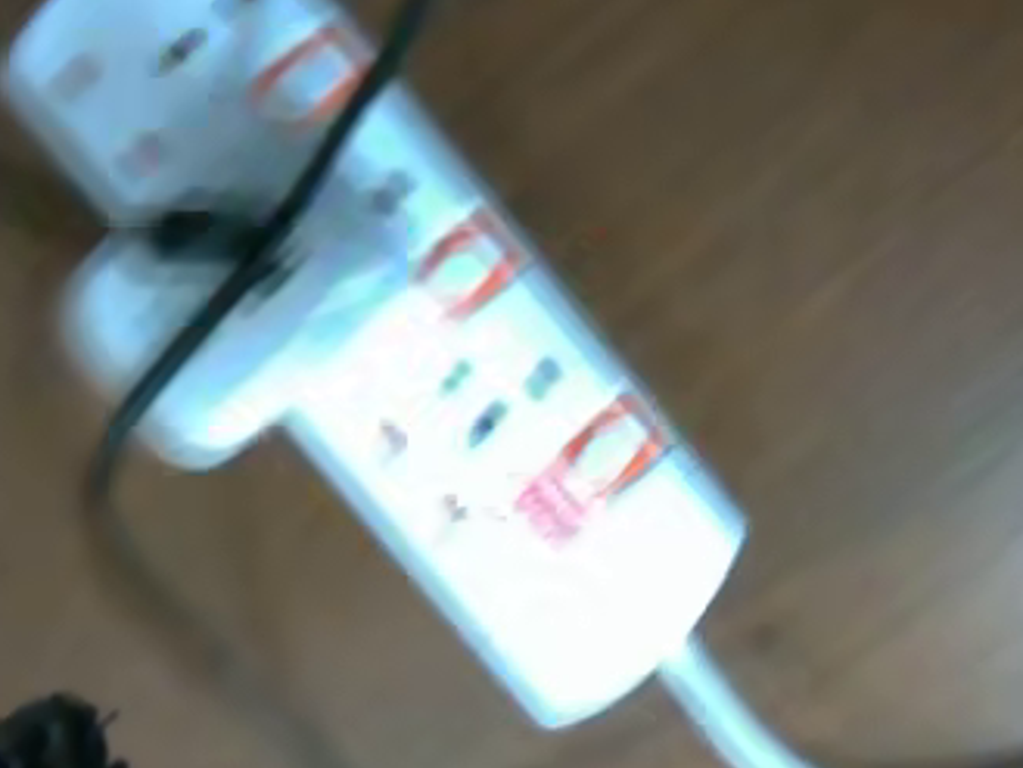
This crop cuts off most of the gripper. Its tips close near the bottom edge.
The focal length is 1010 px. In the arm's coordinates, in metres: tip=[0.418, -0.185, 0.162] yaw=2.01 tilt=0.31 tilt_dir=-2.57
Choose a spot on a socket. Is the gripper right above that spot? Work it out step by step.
Socket: at (418, 362)
Going straight down, the gripper lands at: (626, 458)
Offset right in the picture ≈ -0.049 m
Offset up in the picture ≈ 0.023 m
Picture right, in the arm's axes = (cos(yaw), sin(yaw)) = (cos(2.01), sin(2.01)) = (-0.425, 0.905)
Picture up, in the arm's axes = (-sin(yaw), cos(yaw)) = (-0.905, -0.425)
Move = offset right * picture right + offset up * picture up = -0.049 * (-0.425, 0.905) + 0.023 * (-0.905, -0.425) = (0.000, -0.054) m
New position = tip + move = (0.418, -0.185) + (0.000, -0.054) = (0.418, -0.239) m
Distance to move = sqrt(0.000^2 + (-0.054)^2) = 0.054 m
Lined up (within 0.02 m)? 0.054 >= 0.02, so no
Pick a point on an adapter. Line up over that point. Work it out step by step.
Adapter: at (188, 362)
Going straight down, the gripper lands at: (626, 458)
Offset right in the picture ≈ -0.091 m
Offset up in the picture ≈ 0.026 m
Picture right, in the arm's axes = (cos(yaw), sin(yaw)) = (cos(2.01), sin(2.01)) = (-0.425, 0.905)
Picture up, in the arm's axes = (-sin(yaw), cos(yaw)) = (-0.905, -0.425)
Move = offset right * picture right + offset up * picture up = -0.091 * (-0.425, 0.905) + 0.026 * (-0.905, -0.425) = (0.015, -0.093) m
New position = tip + move = (0.418, -0.185) + (0.015, -0.093) = (0.433, -0.278) m
Distance to move = sqrt(0.015^2 + (-0.093)^2) = 0.094 m
Lined up to begin with (within 0.02 m)? 0.094 >= 0.02, so no
